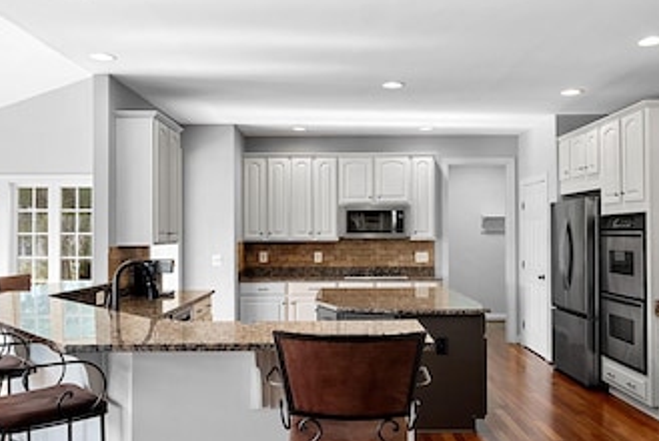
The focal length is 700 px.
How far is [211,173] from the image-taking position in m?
7.54

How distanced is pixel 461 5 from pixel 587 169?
2.95 meters

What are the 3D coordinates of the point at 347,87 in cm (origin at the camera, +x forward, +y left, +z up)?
(572, -15, 109)

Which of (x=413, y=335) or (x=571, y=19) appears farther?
(x=571, y=19)

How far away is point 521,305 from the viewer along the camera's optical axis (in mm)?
8168

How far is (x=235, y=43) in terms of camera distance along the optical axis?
4343mm

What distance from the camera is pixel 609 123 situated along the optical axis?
222 inches

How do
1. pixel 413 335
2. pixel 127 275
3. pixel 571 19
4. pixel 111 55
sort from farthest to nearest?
pixel 127 275
pixel 111 55
pixel 571 19
pixel 413 335

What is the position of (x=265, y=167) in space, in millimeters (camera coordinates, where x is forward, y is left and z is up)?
(8147, 740, 616)

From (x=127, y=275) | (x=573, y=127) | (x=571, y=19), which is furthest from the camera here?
(x=573, y=127)

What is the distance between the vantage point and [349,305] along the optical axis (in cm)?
453

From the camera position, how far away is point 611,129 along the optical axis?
18.3ft

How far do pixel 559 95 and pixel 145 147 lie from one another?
3478 mm

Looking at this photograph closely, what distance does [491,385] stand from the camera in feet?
19.8

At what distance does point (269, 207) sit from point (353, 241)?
109cm

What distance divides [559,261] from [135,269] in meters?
3.75

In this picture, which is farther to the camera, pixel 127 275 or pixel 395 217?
pixel 395 217

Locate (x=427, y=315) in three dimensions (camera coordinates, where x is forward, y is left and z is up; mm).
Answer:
(4493, -626, -604)

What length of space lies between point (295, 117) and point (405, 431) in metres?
5.28

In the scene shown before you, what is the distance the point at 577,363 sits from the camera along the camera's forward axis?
6.08 m

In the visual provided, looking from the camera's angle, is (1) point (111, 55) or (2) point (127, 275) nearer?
(1) point (111, 55)

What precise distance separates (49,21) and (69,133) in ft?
12.1

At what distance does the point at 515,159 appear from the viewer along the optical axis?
8.33 meters
